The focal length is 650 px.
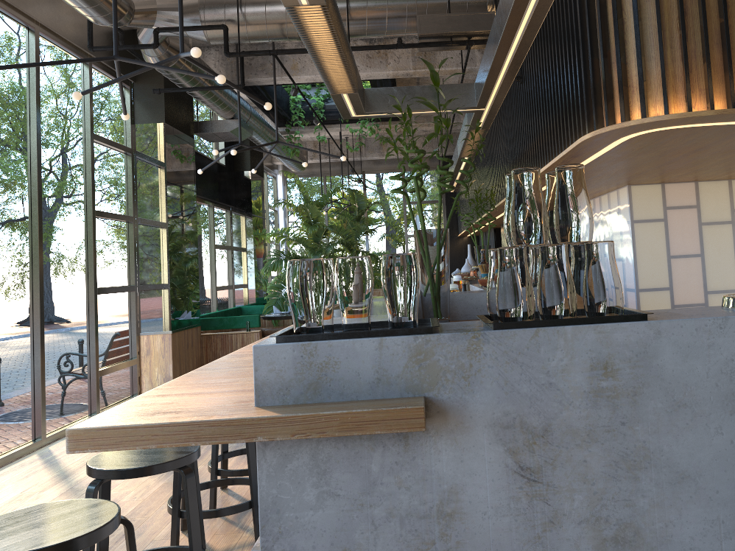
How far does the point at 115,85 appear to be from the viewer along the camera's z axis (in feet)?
25.5

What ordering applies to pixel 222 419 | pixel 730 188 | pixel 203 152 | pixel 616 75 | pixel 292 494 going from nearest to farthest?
pixel 222 419, pixel 292 494, pixel 616 75, pixel 730 188, pixel 203 152

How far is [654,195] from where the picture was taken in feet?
19.5

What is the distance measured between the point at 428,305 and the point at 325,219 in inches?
503

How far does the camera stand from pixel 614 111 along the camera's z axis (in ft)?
11.0

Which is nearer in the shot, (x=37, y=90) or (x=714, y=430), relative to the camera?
(x=714, y=430)

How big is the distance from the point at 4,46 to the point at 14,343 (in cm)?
251

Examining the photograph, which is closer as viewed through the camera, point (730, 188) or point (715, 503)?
point (715, 503)

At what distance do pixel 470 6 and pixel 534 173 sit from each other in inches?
177

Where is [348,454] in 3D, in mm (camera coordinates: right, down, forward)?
(-42, 441, 1670)

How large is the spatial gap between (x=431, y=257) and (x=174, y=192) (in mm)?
5571

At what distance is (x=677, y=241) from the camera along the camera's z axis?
5.94m

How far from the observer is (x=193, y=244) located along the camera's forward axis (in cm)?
891

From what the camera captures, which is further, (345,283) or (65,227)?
(65,227)

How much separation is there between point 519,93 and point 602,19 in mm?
2441

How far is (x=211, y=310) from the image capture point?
1099 centimetres

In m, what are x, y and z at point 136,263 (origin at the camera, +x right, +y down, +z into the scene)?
(-2.72, -0.16, 8.08)

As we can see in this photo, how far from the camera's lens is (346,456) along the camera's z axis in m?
1.67

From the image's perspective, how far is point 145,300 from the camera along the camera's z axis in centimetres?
809

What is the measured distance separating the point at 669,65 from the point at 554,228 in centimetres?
194

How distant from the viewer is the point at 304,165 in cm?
771

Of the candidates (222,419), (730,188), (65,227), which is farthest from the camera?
(65,227)

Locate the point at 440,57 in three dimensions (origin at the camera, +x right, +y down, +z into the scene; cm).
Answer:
(97, -290, 849)
